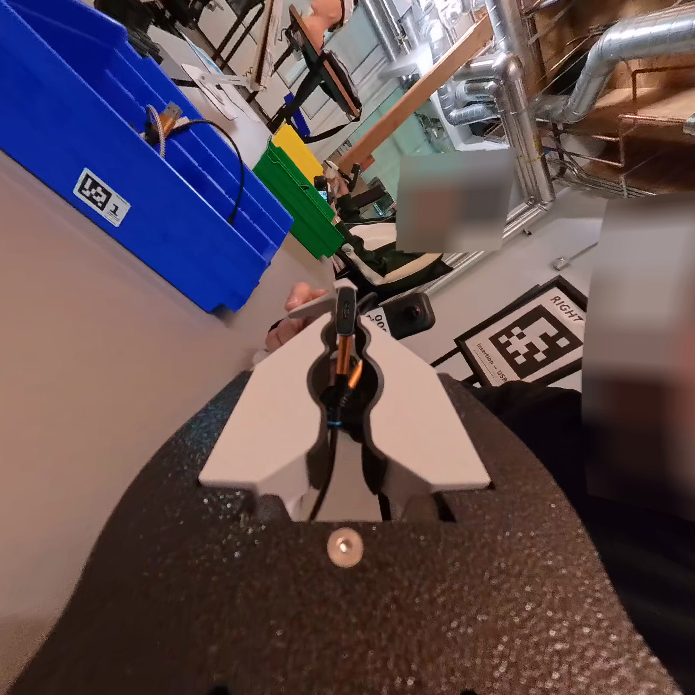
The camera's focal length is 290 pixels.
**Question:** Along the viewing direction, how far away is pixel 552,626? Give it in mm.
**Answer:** Around 42 millimetres.

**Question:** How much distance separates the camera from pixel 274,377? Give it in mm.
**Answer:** Around 94 millimetres.

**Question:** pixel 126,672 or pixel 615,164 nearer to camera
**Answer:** Pixel 126,672.

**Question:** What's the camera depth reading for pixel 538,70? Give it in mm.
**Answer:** Around 3109 millimetres.

